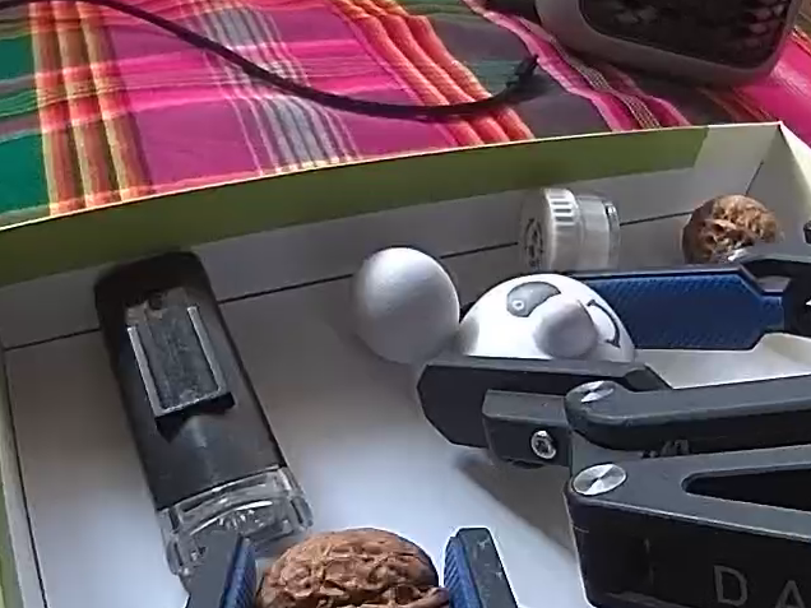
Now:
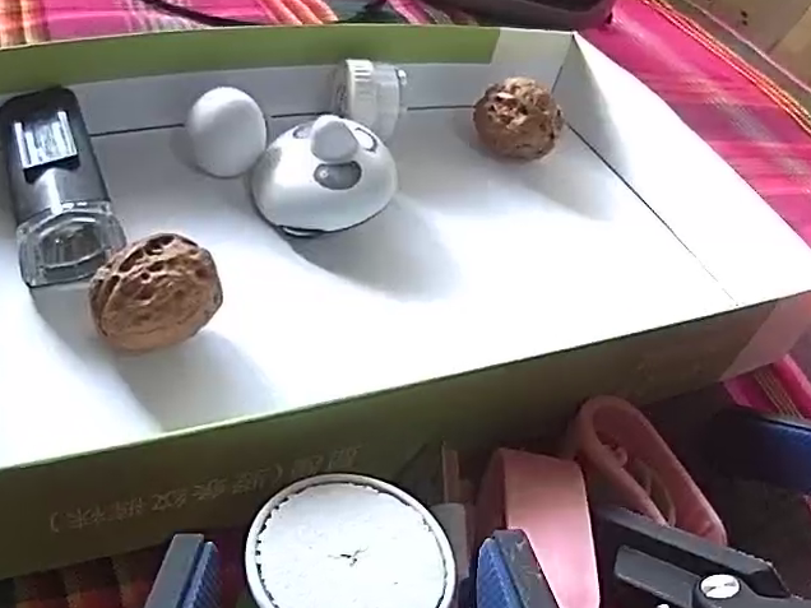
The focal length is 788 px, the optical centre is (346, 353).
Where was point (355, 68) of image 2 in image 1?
[554, 204]
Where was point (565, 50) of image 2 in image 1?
[769, 144]
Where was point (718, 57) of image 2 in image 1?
out of view
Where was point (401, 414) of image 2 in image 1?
out of view
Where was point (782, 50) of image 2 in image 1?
out of view
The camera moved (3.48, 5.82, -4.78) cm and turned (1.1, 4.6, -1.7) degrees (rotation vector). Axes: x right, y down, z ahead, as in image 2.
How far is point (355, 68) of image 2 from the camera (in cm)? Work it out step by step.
In image 1: (554, 204)
Lens distortion: too large to triangulate
Estimated depth ~ 23.7 cm
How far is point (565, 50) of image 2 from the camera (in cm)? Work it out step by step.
In image 1: (769, 144)
Lens distortion: too large to triangulate
Estimated depth ~ 28.3 cm
